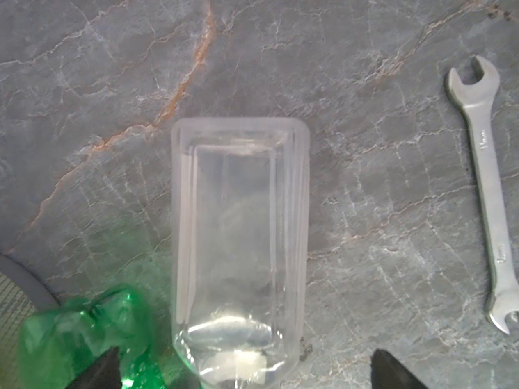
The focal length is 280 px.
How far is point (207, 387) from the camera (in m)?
0.13
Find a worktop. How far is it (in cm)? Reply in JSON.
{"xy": [357, 79], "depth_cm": 16.0}
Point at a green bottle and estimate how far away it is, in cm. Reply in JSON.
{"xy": [102, 334], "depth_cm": 13.2}
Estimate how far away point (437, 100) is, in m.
0.15
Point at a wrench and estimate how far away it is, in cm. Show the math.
Position in the image: (485, 185)
Opposite edges: (473, 83), (511, 314)
Apparent size = √((511 - 473)² + (314 - 83)²) = 234 px
True size ≈ 11.6 cm
Depth = focal length · true size / apparent size = 280 · 11.6 / 234 = 13.9 cm
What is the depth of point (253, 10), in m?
0.17
